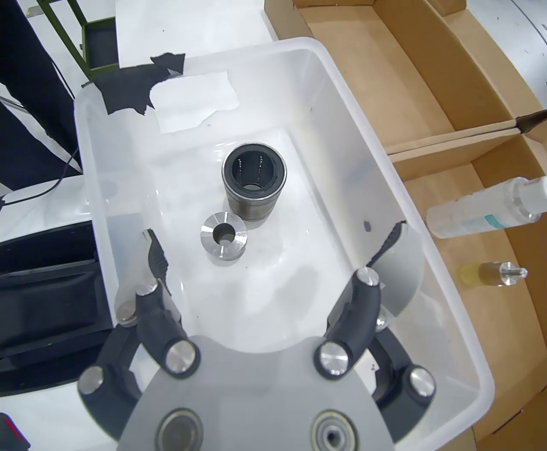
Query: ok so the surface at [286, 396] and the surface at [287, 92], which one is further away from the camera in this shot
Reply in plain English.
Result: Probably the surface at [287, 92].
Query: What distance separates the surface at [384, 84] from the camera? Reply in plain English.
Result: Around 0.283 m.
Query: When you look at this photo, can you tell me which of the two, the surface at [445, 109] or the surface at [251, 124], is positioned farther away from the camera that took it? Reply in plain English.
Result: The more distant is the surface at [445, 109].
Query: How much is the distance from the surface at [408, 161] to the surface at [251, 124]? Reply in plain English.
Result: It's about 0.165 m.
